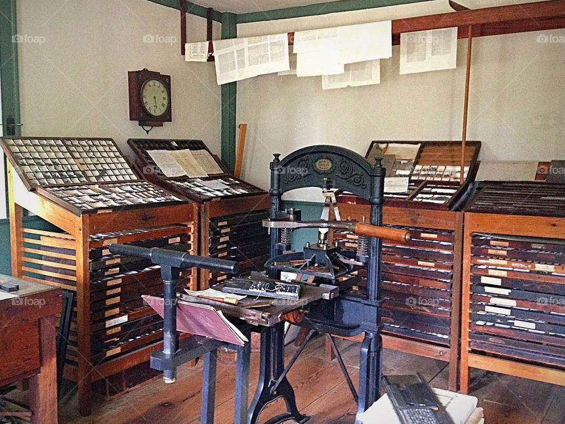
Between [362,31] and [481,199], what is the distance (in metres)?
1.37

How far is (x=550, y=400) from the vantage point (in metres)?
3.79

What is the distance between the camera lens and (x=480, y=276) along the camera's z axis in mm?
3643

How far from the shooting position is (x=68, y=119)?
4.12 meters

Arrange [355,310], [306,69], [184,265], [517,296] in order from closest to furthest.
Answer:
[184,265]
[355,310]
[517,296]
[306,69]

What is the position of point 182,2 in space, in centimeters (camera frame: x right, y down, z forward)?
(-84, -176, 492)

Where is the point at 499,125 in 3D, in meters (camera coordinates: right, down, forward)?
(1.60, -0.64, 4.33)

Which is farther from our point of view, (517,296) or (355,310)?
(517,296)

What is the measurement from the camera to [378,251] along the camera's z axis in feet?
9.32

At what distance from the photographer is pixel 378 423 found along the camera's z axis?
7.60ft

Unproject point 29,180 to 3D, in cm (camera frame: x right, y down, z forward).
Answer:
(-150, -19, 347)

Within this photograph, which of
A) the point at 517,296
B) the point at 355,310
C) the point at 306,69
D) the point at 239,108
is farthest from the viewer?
the point at 239,108

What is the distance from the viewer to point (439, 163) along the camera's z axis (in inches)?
169

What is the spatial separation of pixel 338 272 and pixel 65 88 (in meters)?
2.46

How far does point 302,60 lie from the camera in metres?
4.21

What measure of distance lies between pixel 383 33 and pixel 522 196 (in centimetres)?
138

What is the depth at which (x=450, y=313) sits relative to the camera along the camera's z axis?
3808 millimetres

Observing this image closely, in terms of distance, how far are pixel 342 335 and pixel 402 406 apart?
1.90 feet

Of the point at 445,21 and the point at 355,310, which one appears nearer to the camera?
the point at 355,310

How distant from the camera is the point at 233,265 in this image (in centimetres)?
210

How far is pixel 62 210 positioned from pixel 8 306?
38.6 inches

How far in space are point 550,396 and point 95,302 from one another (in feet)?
9.73

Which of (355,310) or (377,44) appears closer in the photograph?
(355,310)
